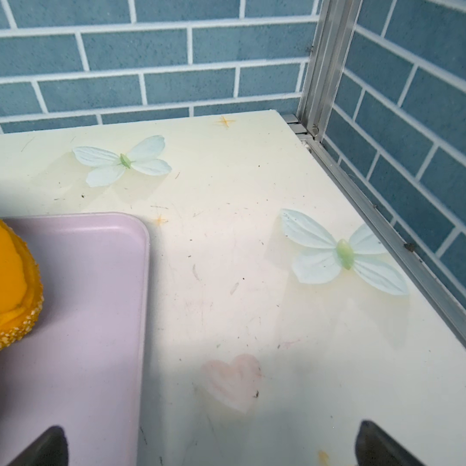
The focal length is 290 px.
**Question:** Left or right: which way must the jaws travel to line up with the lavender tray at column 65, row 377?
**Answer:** For the lavender tray at column 65, row 377, it's left.

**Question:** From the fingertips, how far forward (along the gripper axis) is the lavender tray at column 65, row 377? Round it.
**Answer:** Still 7cm.

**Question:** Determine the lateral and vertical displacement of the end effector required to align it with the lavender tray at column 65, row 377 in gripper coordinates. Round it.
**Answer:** Move 8cm to the left and 4cm down.

